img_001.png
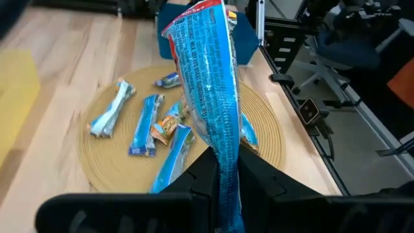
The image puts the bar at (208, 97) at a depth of 9 cm.
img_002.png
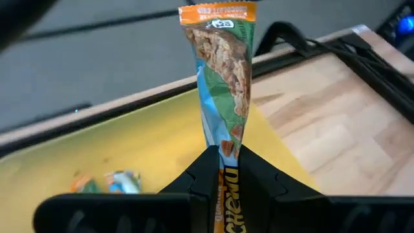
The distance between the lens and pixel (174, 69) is 158 cm.
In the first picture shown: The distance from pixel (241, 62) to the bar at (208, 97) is 49 cm.
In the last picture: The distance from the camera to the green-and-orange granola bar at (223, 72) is 10 cm.
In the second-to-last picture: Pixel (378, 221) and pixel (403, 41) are 219 cm apart.
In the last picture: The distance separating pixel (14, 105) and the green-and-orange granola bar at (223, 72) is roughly 158 cm.
